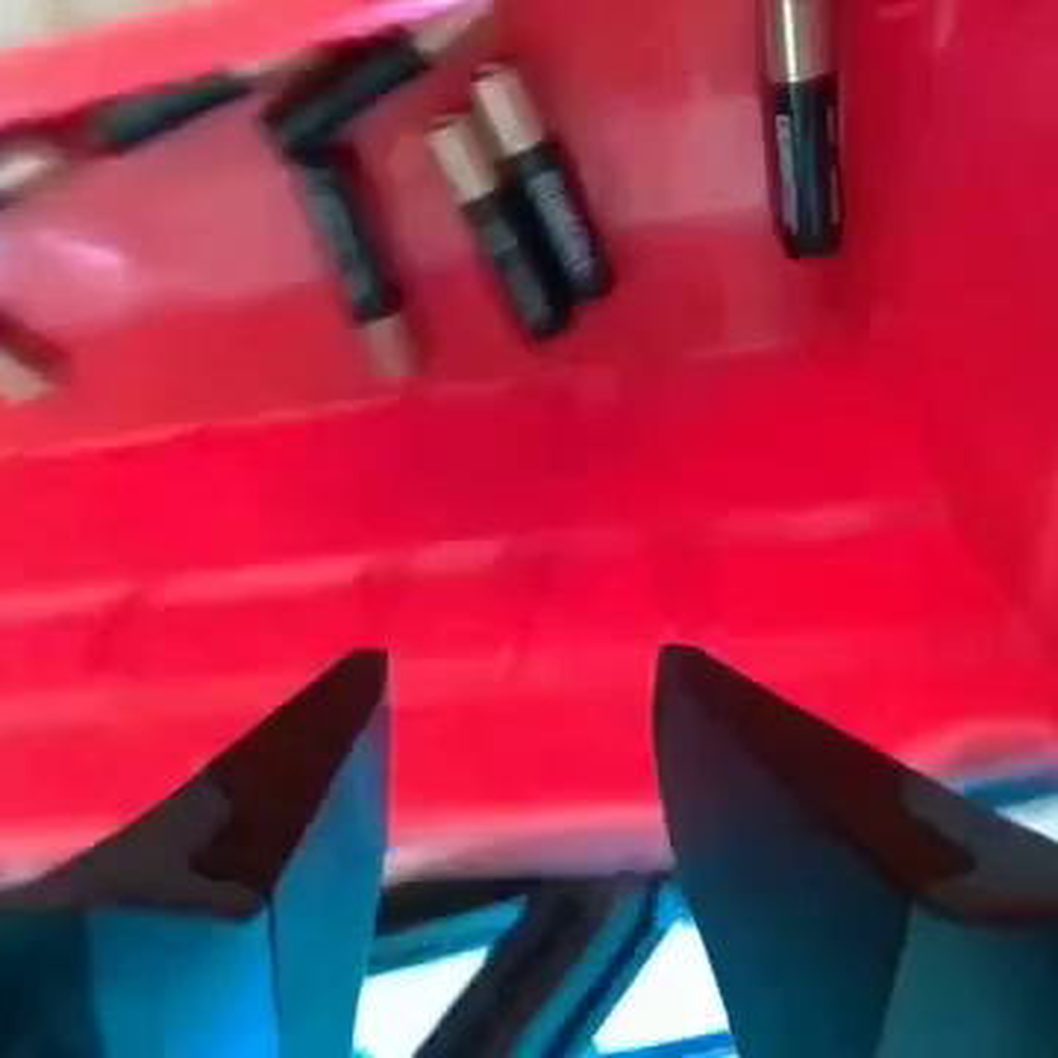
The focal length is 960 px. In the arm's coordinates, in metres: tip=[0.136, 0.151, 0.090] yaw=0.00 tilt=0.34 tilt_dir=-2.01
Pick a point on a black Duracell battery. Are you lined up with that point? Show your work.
Black Duracell battery: pixel (803, 77)
Going straight down, the gripper lands at: (569, 336)
Offset right in the picture ≈ 0.032 m
Offset up in the picture ≈ 0.046 m
Picture right, in the arm's axes = (cos(yaw), sin(yaw)) = (cos(0.00), sin(0.00)) = (1.000, 0.000)
Picture up, in the arm's axes = (-sin(yaw), cos(yaw)) = (0.000, 1.000)
Move = offset right × picture right + offset up × picture up = 0.032 × (1.000, 0.000) + 0.046 × (0.000, 1.000) = (0.032, 0.046) m
Goal = tip + move = (0.136, 0.151) + (0.032, 0.046) = (0.168, 0.197) m
Distance to move = √(0.032² + 0.046²) = 0.056 m
Lined up (within 0.02 m)? 0.056 ≥ 0.02, so no
